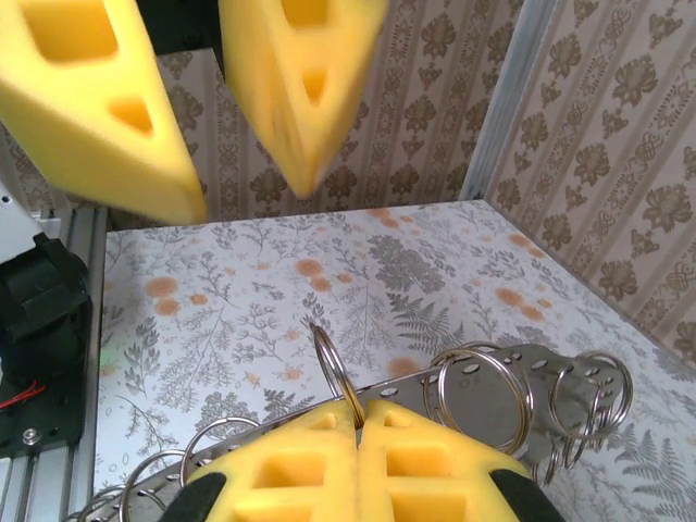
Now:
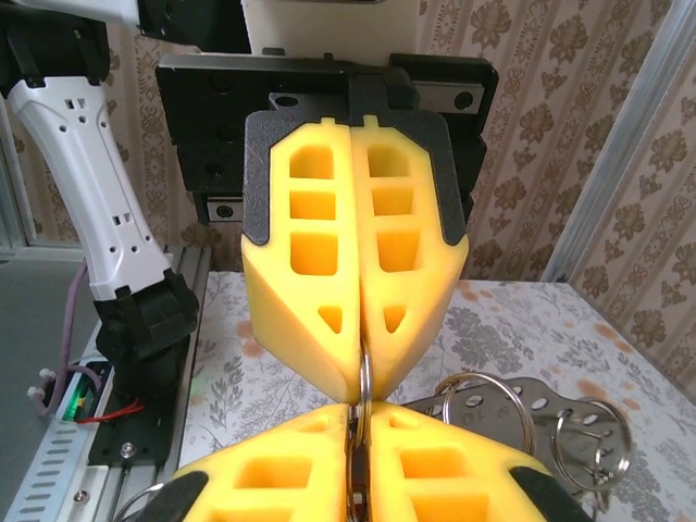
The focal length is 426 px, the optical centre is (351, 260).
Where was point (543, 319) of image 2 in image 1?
[462, 236]
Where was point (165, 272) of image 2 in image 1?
[36, 238]
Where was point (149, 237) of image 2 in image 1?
[7, 198]
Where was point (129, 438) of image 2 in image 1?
[31, 424]
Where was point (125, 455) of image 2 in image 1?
[29, 442]
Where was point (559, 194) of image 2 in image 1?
[468, 110]
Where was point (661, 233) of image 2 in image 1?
[563, 139]
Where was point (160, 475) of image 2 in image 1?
[76, 456]
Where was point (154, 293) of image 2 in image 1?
[25, 263]
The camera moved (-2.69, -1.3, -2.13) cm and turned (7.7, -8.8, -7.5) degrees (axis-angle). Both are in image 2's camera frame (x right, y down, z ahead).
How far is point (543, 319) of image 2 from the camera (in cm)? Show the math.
Match in image 1: (462, 236)
Lens distortion: small
With the camera's turn undone = (462, 236) rotated by (-7.7, 8.8, 7.5) degrees = (534, 314)
Parallax in x = 534 − 543 = -9 px, too small to triangulate
Estimated depth ≈ 74.4 cm
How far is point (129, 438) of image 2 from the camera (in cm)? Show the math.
Match in image 1: (31, 424)
Lens distortion: small
With the camera's turn undone = (31, 424) rotated by (-7.7, 8.8, 7.5) degrees = (89, 435)
Parallax in x = 89 − 129 = -40 px
Pixels from centre = 89 − 351 = -262 px
Depth = (focal length × move right − pixels from centre × move ahead) / parallax = (426 × (-2.69) − (-262) × (-2.13)) / (-40) = (-1145.94 − 558.06) / (-40) = -1704 / (-40) = 42.6 cm
